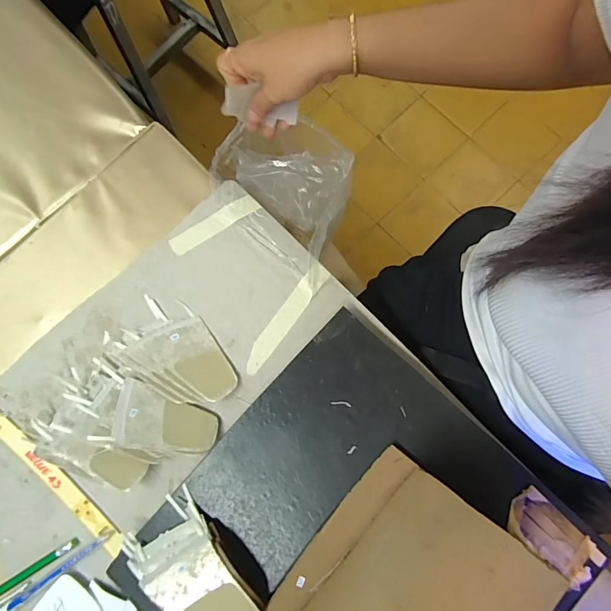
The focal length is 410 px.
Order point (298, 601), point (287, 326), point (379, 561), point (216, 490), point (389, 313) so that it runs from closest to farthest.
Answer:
point (379, 561) → point (298, 601) → point (216, 490) → point (287, 326) → point (389, 313)

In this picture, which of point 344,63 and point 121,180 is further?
point 121,180

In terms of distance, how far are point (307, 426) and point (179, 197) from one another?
265mm

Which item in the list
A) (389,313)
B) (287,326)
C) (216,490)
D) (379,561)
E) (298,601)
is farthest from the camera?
(389,313)

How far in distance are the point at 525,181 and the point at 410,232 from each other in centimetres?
39.1

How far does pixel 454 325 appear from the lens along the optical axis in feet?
1.335

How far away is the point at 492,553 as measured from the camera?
0.217m

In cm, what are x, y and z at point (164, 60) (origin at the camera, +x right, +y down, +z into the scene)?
(-41.2, -71.4, 122.5)

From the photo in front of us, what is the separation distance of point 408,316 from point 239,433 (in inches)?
8.62

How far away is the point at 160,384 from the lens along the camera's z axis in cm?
37.7

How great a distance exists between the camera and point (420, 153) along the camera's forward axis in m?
1.264

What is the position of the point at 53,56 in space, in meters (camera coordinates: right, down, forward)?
(-0.283, -0.280, 0.477)

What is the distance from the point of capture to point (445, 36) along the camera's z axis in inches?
13.13

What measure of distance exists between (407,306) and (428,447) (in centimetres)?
16.5

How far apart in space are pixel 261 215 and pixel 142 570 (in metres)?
0.328

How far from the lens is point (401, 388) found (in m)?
0.358

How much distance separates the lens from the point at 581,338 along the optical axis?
20.2cm

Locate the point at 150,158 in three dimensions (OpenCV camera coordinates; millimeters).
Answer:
(-160, -152, 432)

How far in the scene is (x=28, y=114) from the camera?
47.0 centimetres

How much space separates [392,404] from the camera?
13.95 inches

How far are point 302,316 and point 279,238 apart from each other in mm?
84

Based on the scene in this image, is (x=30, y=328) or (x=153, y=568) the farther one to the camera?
(x=30, y=328)

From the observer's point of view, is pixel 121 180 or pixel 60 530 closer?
pixel 60 530
